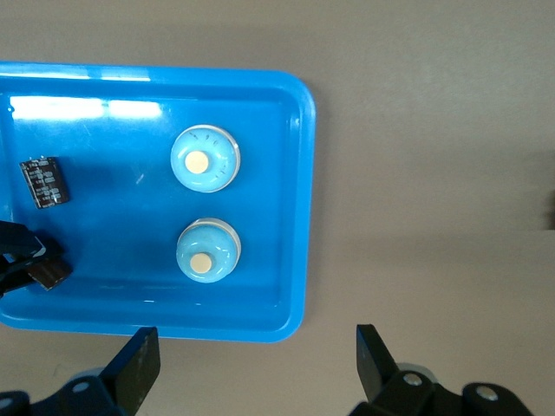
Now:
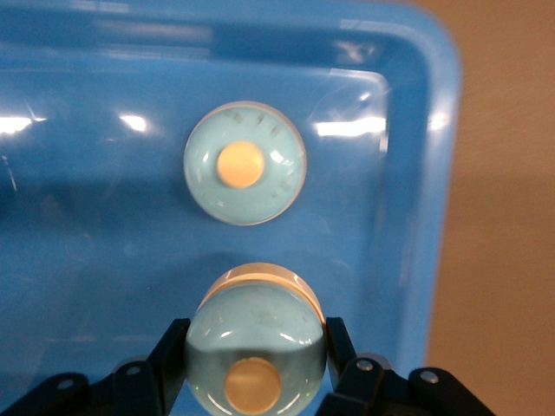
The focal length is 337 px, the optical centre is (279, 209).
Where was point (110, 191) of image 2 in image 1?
[133, 173]
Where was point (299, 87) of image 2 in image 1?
[236, 112]
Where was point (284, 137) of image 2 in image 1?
[221, 145]
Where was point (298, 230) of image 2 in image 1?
[239, 195]
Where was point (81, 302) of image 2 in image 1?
[120, 236]
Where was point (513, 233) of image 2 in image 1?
[370, 196]
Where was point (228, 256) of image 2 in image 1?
[200, 209]
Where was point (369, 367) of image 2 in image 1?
on the gripper
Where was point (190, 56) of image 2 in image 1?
[173, 96]
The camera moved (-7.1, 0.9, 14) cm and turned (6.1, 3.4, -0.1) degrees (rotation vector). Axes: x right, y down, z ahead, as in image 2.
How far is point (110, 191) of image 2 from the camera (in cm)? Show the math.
Match in image 1: (133, 173)
Lens distortion: small
With the camera's turn undone = (133, 173) rotated by (-6.1, -3.4, 0.1) degrees = (110, 208)
Shift in y = 208 - 191 = 17 px
Pixels from centre = 208 - 209 = -1 px
Depth = (focal length * move down - pixels from centre * move ahead) / shift = (337 * 0.9 - (-1) * 14) / 17 = (303.3 - (-14)) / 17 = 317.3 / 17 = 18.7 cm
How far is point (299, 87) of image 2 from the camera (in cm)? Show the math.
Match in image 1: (236, 112)
Lens distortion: small
With the camera's turn undone = (236, 112) rotated by (-6.1, -3.4, 0.1) degrees = (217, 149)
Shift in x = 217 - 299 = -82 px
Pixels from centre = 217 - 279 = -62 px
Depth = (focal length * move right - pixels from centre * move ahead) / shift = (337 * (-7.1) - (-62) * 14) / (-82) = (-2392.7 - (-868)) / (-82) = -1524.7 / (-82) = 18.6 cm
